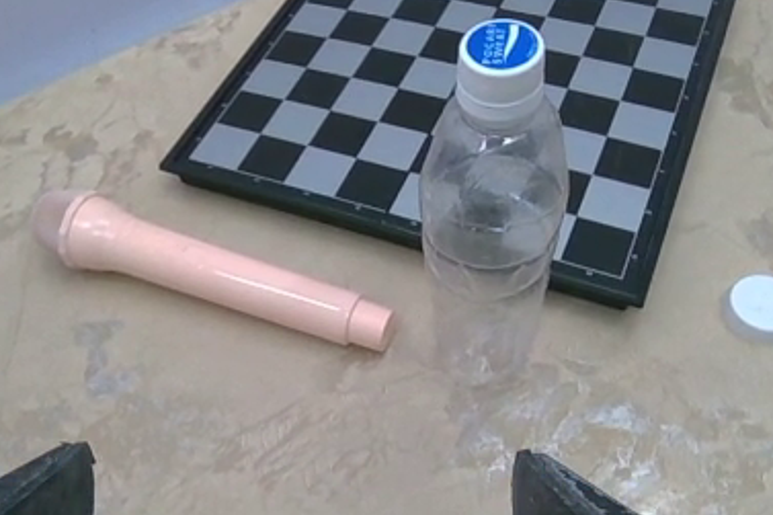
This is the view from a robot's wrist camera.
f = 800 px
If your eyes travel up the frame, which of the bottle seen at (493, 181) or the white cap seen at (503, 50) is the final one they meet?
the white cap
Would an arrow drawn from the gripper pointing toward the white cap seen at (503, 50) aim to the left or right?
right
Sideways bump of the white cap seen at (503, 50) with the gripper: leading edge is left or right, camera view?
right
